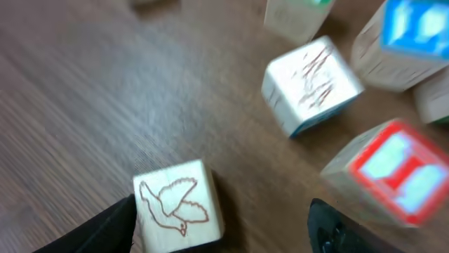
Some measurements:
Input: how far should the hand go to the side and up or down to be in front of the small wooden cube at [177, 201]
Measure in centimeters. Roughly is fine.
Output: left: 2 and up: 1
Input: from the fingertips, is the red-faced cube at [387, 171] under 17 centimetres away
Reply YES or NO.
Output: YES
